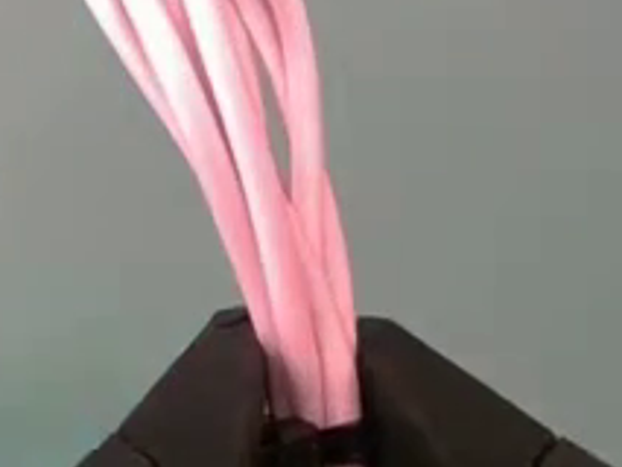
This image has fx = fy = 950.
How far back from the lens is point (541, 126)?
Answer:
Approximately 30.2 centimetres.
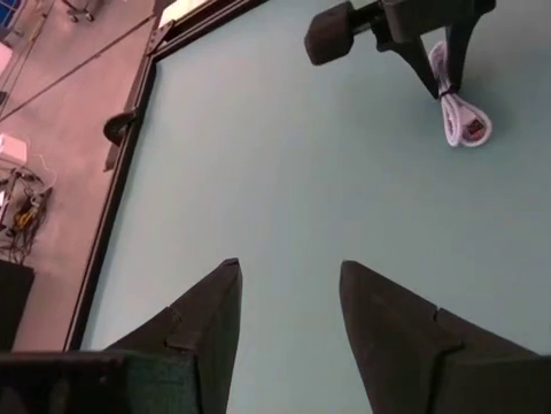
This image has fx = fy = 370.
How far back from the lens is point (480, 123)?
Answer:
Approximately 30.4 centimetres.
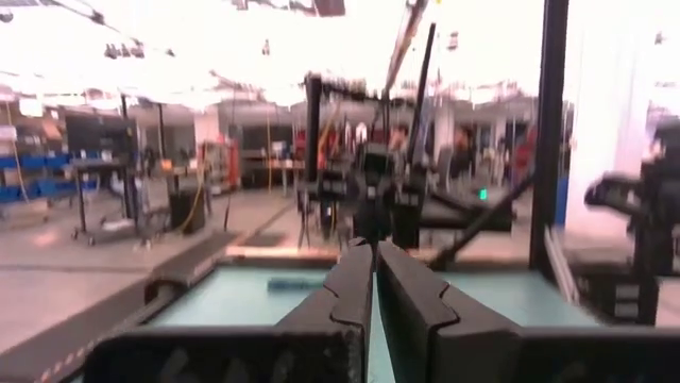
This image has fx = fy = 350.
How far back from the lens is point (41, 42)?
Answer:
Approximately 353.8 centimetres.
